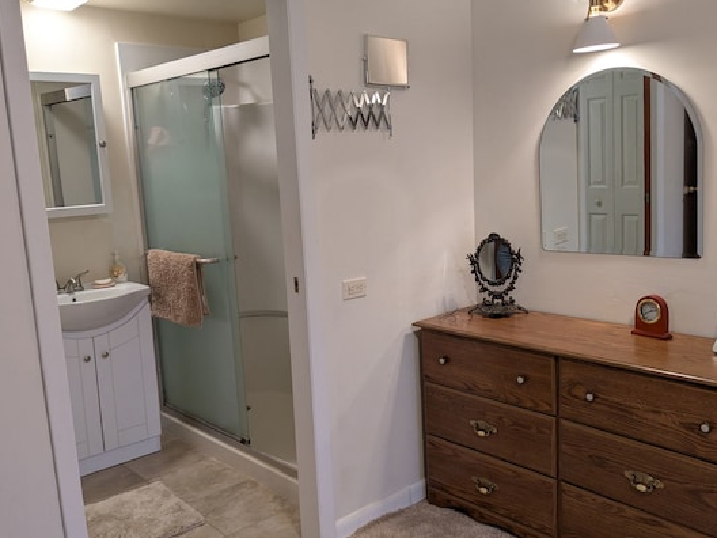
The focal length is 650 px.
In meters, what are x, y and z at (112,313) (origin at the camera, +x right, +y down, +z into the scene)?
(-1.23, 0.22, 3.28)

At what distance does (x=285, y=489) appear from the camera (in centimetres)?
301

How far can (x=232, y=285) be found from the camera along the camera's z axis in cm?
332

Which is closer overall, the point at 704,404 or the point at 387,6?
the point at 704,404

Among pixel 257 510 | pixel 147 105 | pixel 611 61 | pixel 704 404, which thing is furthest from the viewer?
pixel 147 105

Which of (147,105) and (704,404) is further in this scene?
(147,105)

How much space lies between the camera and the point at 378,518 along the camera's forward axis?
276 centimetres

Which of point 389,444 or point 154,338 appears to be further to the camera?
point 154,338

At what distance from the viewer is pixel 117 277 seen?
358 centimetres

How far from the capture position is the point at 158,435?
3567 millimetres

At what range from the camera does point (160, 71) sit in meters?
3.39

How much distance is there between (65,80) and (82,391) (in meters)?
1.60

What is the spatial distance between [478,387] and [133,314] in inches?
73.6

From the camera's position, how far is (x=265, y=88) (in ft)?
9.48

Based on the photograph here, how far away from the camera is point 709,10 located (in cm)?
218

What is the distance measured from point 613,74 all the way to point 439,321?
1190 mm

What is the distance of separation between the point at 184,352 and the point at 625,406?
244 cm

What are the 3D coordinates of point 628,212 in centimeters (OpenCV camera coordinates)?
(104, -22, 250)

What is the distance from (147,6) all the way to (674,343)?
3073 millimetres

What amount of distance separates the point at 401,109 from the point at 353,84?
0.27 metres

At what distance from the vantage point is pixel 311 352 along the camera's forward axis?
2.47 metres

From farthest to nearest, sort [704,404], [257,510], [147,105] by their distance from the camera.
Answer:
[147,105] > [257,510] > [704,404]

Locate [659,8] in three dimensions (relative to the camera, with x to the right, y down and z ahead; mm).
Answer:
(1073, -927, 2298)
